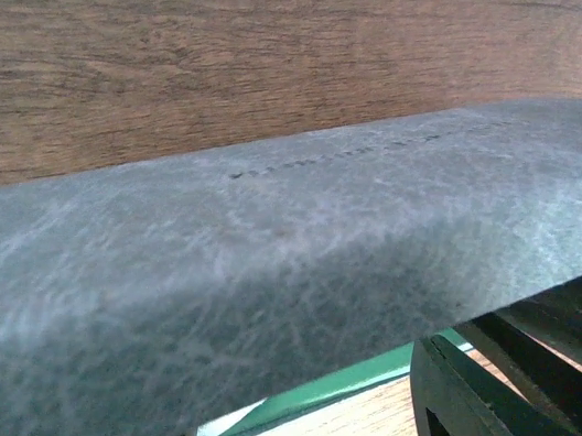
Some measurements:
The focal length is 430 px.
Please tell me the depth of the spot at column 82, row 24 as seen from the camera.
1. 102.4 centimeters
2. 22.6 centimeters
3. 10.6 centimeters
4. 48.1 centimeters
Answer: 3
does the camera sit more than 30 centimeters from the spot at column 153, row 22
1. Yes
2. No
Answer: 2
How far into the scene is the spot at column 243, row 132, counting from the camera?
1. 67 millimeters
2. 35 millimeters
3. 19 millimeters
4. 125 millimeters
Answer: 4
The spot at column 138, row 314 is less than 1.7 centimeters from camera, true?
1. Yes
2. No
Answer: 2
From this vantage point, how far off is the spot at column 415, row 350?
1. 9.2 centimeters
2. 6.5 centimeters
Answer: 1
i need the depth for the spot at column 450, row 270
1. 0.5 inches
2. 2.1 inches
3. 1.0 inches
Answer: 2
